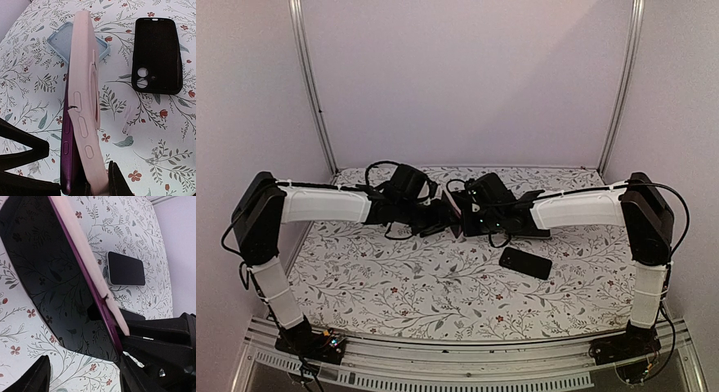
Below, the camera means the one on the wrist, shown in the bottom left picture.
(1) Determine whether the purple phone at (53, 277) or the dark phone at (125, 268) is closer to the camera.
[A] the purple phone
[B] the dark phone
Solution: [A]
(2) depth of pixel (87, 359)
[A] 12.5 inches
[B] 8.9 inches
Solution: [B]
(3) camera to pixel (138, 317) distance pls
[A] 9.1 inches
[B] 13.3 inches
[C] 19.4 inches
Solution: [B]
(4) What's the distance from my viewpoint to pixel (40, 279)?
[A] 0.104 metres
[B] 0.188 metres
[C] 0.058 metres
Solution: [A]
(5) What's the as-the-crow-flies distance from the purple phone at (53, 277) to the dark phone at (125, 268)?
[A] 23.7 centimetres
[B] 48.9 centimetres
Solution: [A]
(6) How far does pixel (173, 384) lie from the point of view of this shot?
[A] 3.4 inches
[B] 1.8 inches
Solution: [A]
